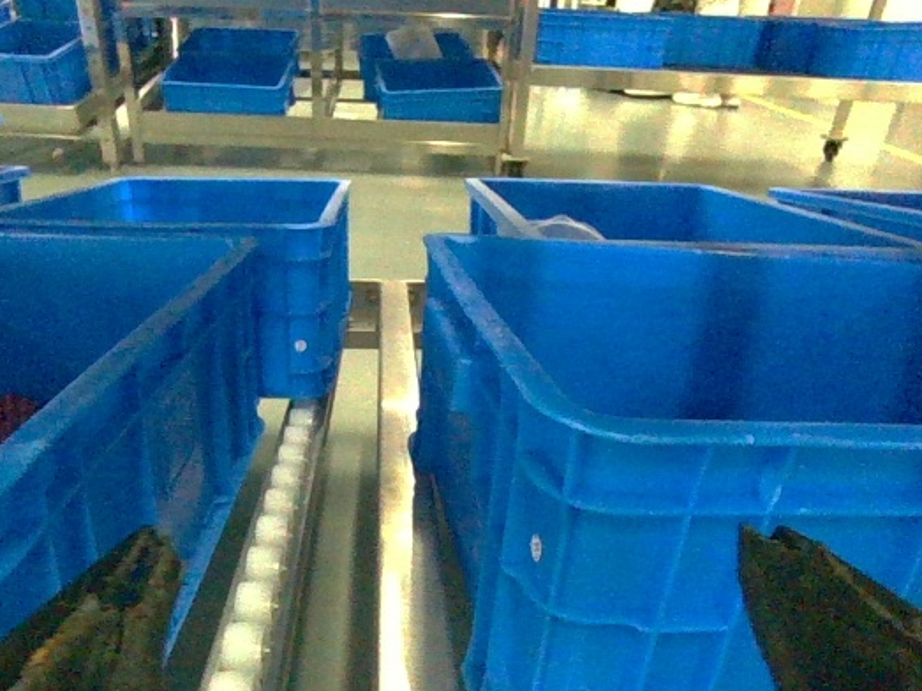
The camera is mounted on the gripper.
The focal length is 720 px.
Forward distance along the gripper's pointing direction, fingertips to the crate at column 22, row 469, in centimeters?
9.3

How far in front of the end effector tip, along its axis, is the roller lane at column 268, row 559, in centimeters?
26.1

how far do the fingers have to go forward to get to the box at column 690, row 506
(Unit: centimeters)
10.1

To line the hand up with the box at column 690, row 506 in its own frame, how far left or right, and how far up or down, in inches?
right by 3.2, then down by 2.9

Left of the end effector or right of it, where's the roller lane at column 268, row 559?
left

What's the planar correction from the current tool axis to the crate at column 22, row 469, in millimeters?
left by 120, then down by 53

